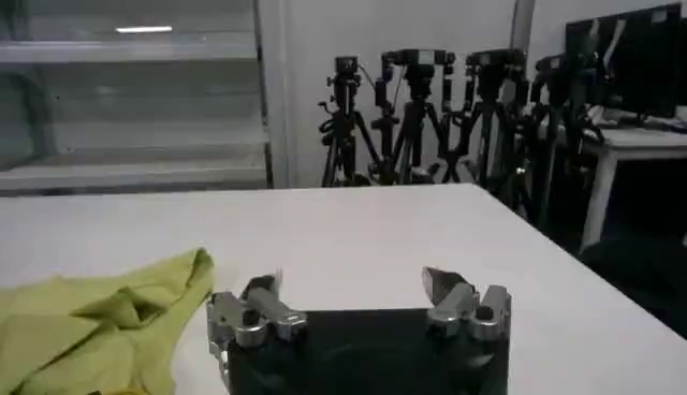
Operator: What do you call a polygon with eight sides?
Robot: An octagon
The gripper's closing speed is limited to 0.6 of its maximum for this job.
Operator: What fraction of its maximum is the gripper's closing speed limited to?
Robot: It is limited to 0.6 of its maximum.
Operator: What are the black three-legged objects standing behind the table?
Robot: They are tripods.
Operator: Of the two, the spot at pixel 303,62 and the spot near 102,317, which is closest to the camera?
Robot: The spot near 102,317.
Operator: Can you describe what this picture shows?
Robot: A robot gripper is over a white table with a crumpled yellow-green cloth on it, with black tripods, empty shelves and a desk with a monitor in the background.
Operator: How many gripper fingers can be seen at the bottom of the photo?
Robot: There are two gripper fingers.
